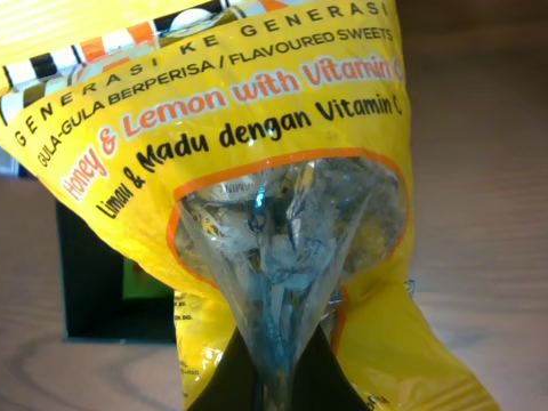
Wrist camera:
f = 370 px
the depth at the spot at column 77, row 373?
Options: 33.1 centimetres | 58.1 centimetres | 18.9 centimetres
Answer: 33.1 centimetres
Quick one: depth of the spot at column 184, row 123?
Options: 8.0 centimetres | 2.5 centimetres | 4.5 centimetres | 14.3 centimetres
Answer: 8.0 centimetres
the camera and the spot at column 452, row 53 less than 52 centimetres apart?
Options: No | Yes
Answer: Yes
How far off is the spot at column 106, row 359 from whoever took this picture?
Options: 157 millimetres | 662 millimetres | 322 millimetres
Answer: 322 millimetres
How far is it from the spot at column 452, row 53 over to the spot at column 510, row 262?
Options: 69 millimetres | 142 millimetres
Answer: 142 millimetres
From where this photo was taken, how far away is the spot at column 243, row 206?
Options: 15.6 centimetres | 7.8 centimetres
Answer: 7.8 centimetres
